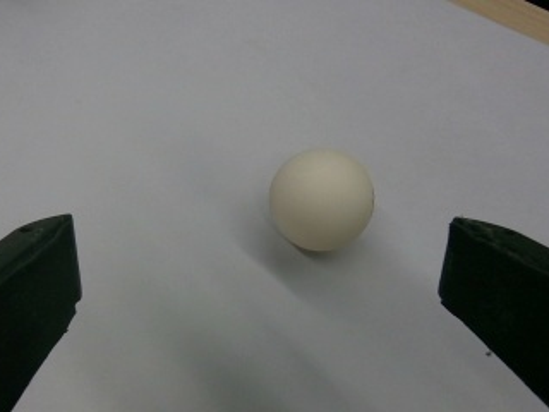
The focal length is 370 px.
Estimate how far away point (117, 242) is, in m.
0.153
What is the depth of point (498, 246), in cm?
7.4
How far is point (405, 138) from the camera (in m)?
0.189
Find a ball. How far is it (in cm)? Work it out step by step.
Location: (323, 191)
Edge pixels: (270, 200), (373, 200)
Size in pixels = 373 - 270 = 103 px
Actual size ≈ 3.7 cm
Distance from the camera = focal length * actual size / size in pixels = 370 * 3.7 / 103 = 13.3 cm
